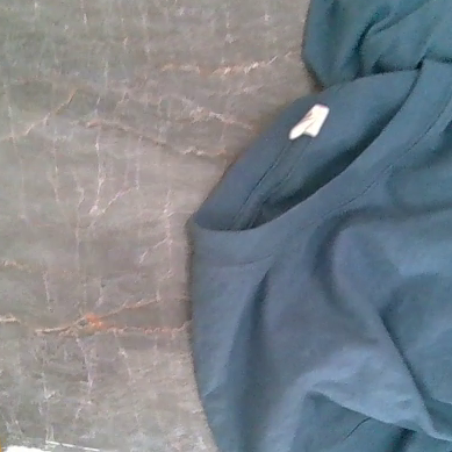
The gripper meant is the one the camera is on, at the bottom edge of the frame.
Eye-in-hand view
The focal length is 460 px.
Q1. left or right of the jaws: the white tag
A1. right

Q2. To grab the blue tee, do I steer left or right?
A2. right

Q3. What's the image-vertical offset of the white tag from the gripper's line in the wrist camera, in centimetres?
A3. up 4.3

Q4. depth of the blue tee
Report lengths in centimetres. Just the number.
A4. 25.1

Q5. Report the distance the white tag lies ahead of the fingertips along the gripper's heading. Report lengths in centimetres. Just the number.
A5. 17.1

